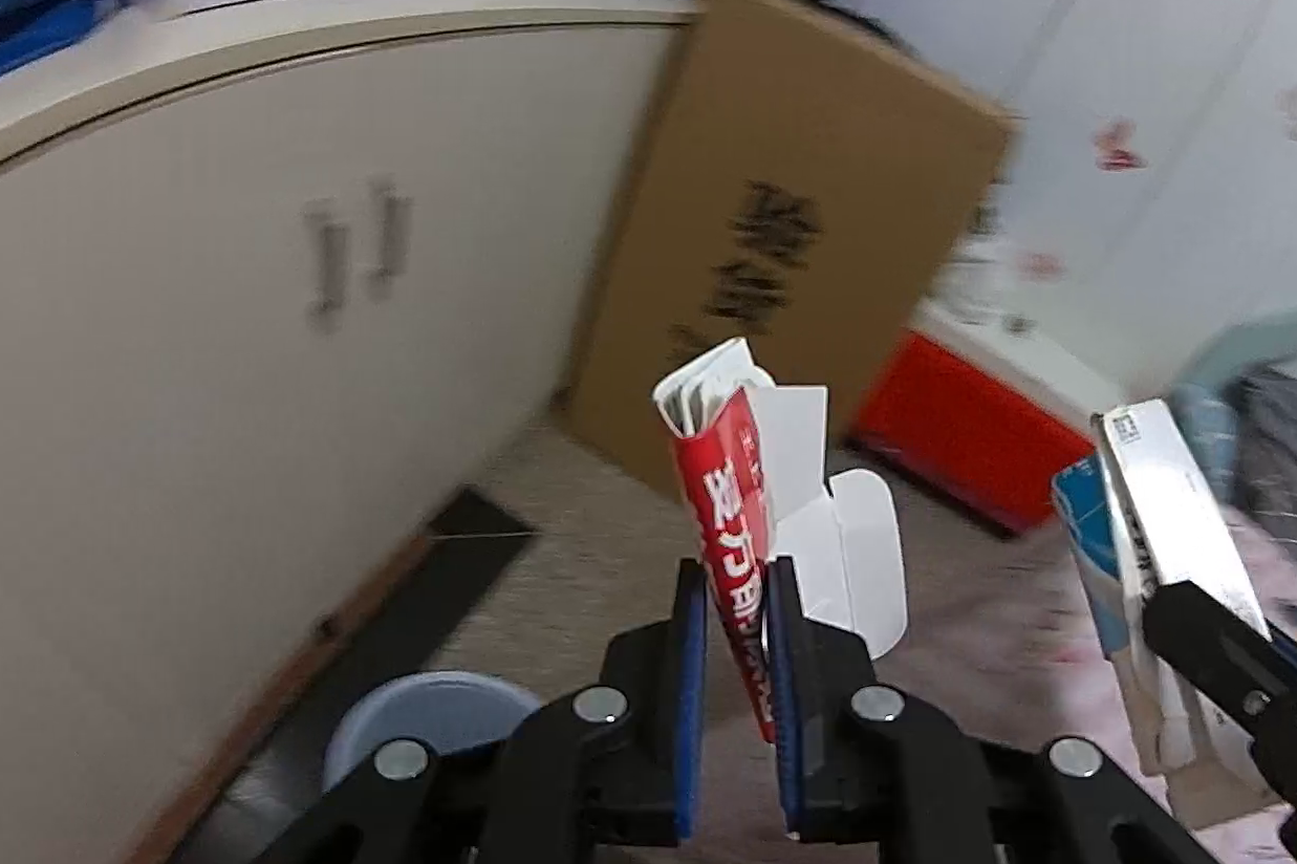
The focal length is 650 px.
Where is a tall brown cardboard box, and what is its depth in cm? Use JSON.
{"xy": [808, 172], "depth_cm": 77.6}
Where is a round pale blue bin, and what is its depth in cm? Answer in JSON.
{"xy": [453, 712], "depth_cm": 57.5}
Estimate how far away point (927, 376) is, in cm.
125.6
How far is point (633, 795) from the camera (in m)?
0.068
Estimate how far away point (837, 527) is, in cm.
15.5
